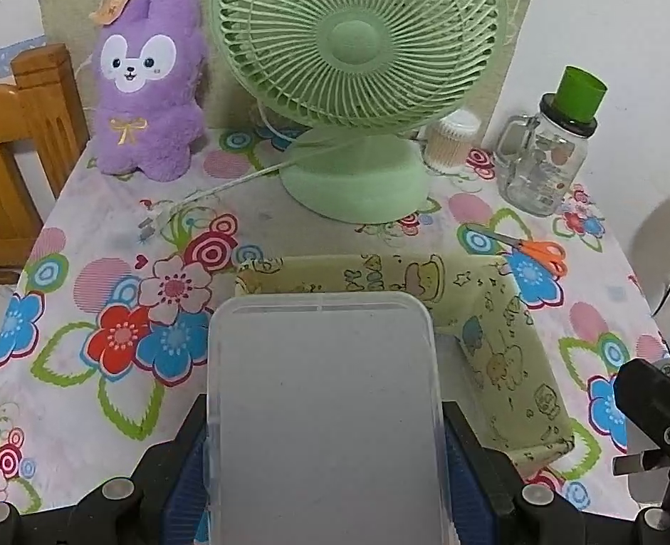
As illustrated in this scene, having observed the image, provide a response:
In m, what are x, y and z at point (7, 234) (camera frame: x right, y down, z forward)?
(-0.563, -0.074, 0.599)

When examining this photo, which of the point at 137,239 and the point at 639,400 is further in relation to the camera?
the point at 137,239

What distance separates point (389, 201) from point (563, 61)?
335 mm

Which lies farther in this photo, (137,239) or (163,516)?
(137,239)

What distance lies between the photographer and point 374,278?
0.30 m

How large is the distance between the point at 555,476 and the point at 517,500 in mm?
303

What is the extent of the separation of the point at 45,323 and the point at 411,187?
1.330 feet

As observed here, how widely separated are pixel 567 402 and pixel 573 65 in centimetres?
44.8

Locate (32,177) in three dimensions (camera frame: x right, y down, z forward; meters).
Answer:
(-0.469, -0.154, 0.552)

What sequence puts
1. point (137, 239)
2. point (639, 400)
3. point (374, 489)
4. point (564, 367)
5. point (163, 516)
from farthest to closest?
point (137, 239) > point (564, 367) > point (639, 400) > point (374, 489) > point (163, 516)

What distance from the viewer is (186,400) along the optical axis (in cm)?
31.3

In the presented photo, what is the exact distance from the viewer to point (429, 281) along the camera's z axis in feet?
1.03

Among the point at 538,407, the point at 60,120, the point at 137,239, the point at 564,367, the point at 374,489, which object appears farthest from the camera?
the point at 60,120

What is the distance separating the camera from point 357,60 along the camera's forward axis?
27.8 centimetres

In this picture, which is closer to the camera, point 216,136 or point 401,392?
point 401,392

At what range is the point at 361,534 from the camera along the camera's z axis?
0.274ft

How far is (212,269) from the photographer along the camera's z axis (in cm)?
39.6

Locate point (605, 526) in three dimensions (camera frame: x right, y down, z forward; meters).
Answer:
(0.053, 0.048, 0.062)

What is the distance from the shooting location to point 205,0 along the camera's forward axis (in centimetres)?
40.5

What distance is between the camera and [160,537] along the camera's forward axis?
0.06 meters

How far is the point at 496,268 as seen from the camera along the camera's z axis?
0.31 meters

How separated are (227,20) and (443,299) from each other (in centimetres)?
26.9

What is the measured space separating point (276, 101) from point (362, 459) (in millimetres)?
315
